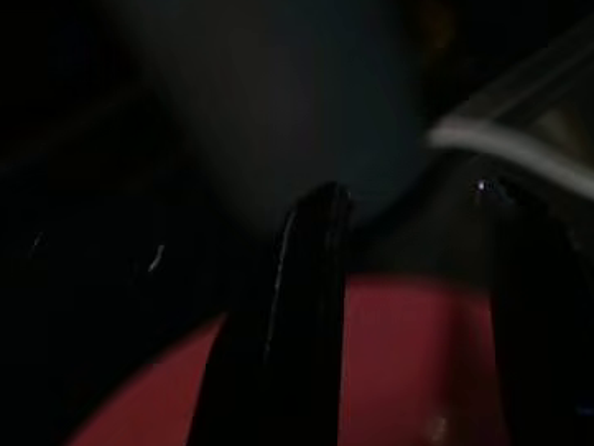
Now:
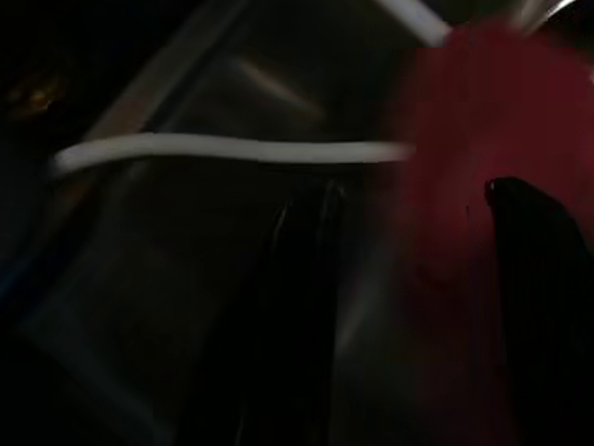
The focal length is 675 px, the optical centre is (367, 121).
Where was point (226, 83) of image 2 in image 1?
[567, 115]
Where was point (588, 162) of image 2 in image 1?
out of view
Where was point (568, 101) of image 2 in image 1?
out of view
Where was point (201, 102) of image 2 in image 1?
[543, 125]
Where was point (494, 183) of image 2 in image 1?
on the gripper
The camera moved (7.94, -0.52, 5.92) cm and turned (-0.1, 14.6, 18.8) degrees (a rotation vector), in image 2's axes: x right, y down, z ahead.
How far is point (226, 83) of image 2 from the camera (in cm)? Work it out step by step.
In image 1: (567, 115)
Lens distortion: small
Corrected for the turn = (567, 115) rotated by (0.1, -14.6, -18.8) degrees = (380, 80)
Disparity in x = 380 - 226 = 154 px
Pixels from centre = 380 - 367 = 13 px
Depth = (focal length * move right - pixels from centre * move ahead) / disparity = (675 * 7.94 - 13 * 5.92) / 154 = (5359.5 - 76.96) / 154 = 5282.54 / 154 = 34.3 cm
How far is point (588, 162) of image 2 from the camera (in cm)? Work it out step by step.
In image 1: out of view, so can't triangulate
Depth by eye: about 16.4 cm
